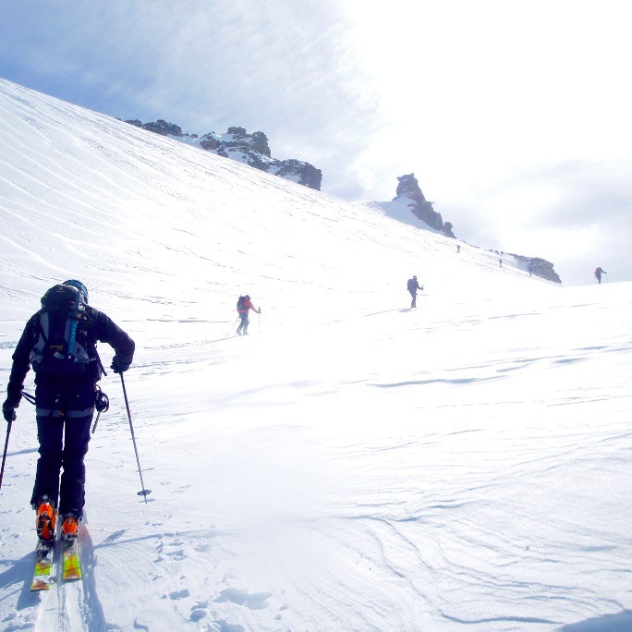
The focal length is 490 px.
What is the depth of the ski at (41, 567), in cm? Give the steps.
Opposite edges: (47, 545), (39, 591)
Actual size ~ 26.8 cm
Apparent size = sqrt((47 - 39)**2 + (591 - 545)**2) = 47 px
Distance from the camera = focal length * actual size / apparent size = 490 * 26.8 / 47 = 279.4 cm
